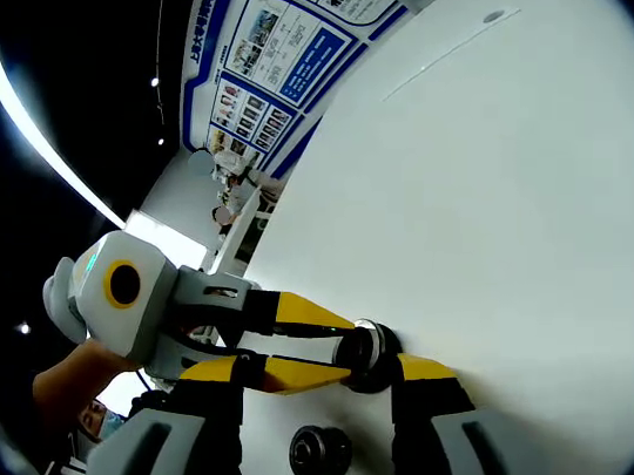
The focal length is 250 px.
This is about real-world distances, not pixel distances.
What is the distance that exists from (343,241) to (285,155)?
3.382m

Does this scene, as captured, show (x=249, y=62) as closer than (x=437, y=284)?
No

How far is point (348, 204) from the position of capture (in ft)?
0.953

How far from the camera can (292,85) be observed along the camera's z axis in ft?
7.359

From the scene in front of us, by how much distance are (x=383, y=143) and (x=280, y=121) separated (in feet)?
9.475

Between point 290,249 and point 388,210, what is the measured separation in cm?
22.2

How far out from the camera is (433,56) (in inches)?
10.82

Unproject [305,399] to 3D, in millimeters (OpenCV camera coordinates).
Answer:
(-9, 131, 170)

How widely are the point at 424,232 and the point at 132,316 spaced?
188 mm

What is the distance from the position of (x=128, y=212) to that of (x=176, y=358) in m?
4.559

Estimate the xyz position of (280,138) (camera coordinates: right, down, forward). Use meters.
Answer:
(-0.490, -1.312, 3.100)

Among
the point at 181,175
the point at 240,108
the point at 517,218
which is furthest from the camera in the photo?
the point at 181,175

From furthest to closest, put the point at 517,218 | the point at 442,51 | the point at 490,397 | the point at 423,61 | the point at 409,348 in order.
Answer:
the point at 423,61, the point at 442,51, the point at 409,348, the point at 517,218, the point at 490,397

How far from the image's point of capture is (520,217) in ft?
0.310

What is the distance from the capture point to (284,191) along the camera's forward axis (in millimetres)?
746

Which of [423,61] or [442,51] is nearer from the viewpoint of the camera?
[442,51]

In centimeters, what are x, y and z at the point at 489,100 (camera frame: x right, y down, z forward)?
(14.1, -11.4, 14.4)

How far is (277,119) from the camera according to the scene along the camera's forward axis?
2.777m

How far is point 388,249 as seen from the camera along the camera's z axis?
18.5 cm

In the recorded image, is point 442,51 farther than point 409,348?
Yes

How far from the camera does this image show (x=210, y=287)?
154 mm

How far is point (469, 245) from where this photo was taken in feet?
0.391

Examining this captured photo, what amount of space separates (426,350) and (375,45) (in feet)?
7.505
